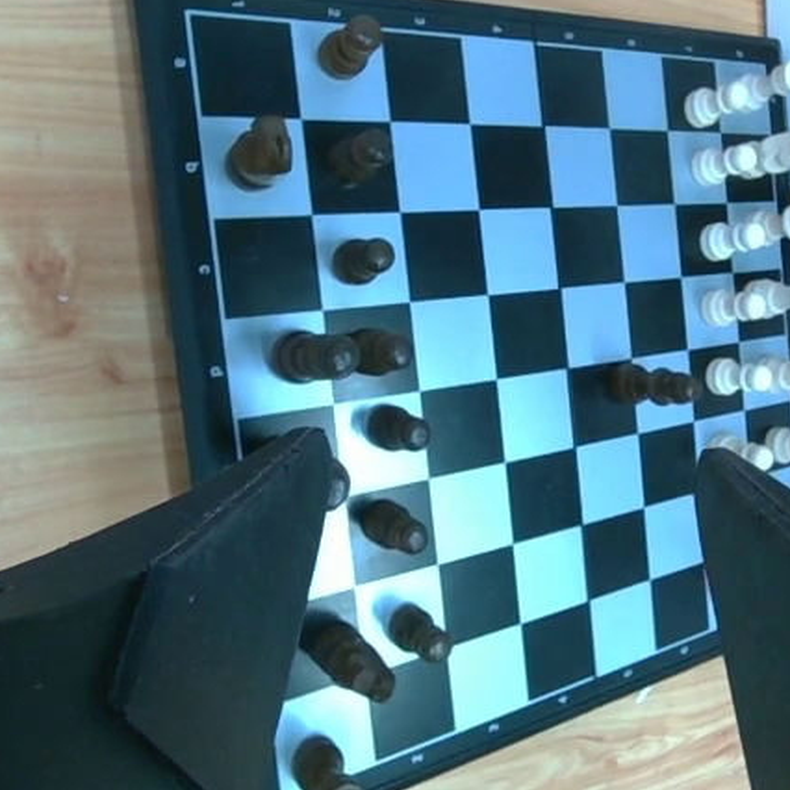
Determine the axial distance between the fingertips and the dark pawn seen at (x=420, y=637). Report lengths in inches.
0.6 inches along the approach axis.

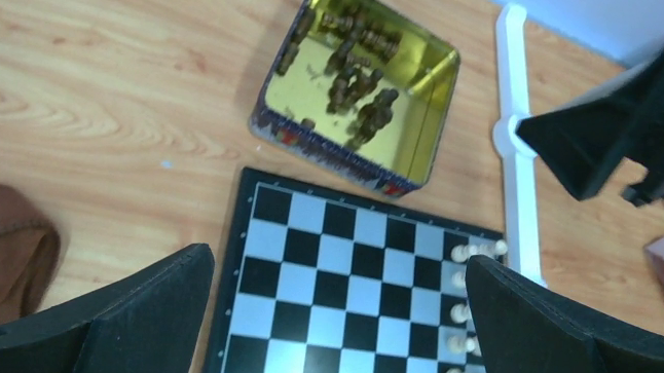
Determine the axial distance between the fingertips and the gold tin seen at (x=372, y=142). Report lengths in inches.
10.4 inches along the approach axis.

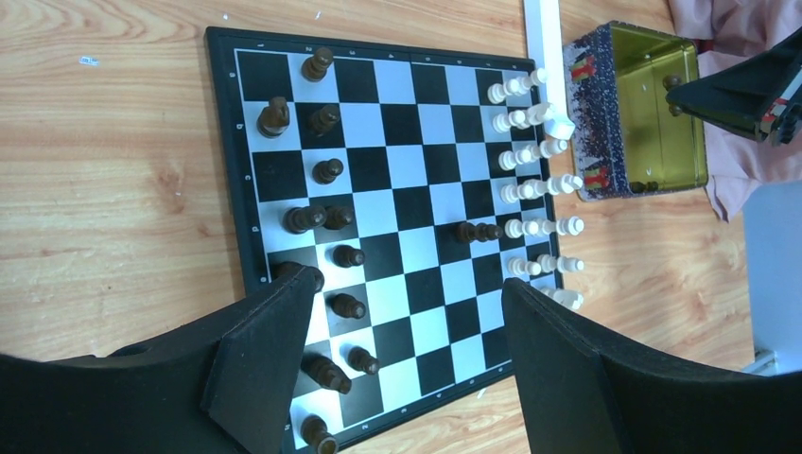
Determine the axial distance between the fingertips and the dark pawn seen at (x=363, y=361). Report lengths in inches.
0.9 inches along the approach axis.

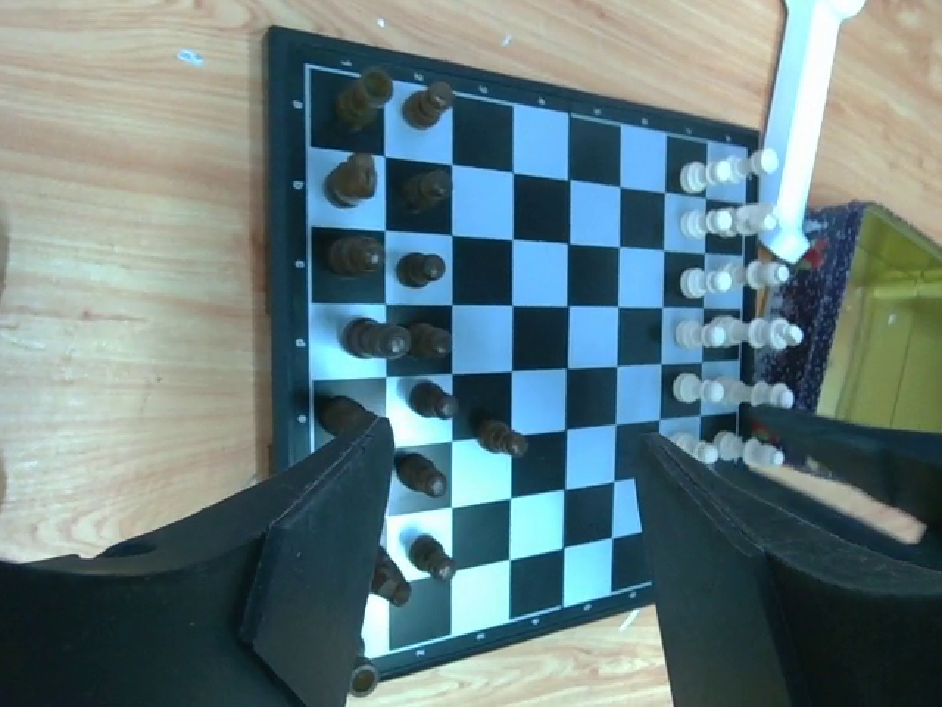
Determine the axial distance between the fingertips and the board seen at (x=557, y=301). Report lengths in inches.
5.7 inches along the approach axis.

